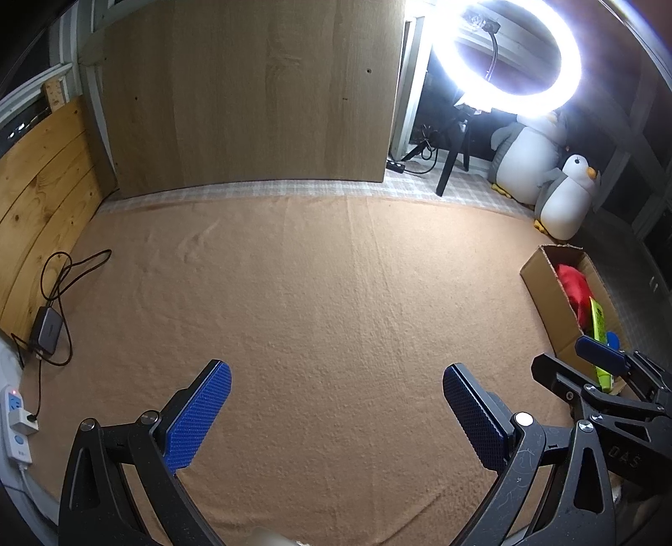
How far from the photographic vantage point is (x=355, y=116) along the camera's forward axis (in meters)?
0.368

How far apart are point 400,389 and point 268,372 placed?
0.136 meters

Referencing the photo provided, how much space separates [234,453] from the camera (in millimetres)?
193

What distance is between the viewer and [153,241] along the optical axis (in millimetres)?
333

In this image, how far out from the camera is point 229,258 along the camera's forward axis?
1.062ft

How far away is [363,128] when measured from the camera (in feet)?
1.260

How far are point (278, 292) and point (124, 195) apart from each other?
0.455 m

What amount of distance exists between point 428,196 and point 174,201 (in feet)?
1.576

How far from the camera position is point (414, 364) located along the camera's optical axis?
26.2 cm

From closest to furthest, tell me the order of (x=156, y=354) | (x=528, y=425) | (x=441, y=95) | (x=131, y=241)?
(x=528, y=425), (x=156, y=354), (x=131, y=241), (x=441, y=95)

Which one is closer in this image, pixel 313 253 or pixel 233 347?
pixel 233 347

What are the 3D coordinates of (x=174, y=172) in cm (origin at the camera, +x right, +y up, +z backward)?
(-31.5, 22.0, -39.3)

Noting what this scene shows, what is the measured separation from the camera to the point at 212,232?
1.151 feet

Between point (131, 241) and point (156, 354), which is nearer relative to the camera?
point (156, 354)

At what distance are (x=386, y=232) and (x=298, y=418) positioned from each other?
28.0cm

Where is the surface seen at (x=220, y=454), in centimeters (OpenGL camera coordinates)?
(-11.2, -16.0, -19.0)

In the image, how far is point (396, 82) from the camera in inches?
12.74
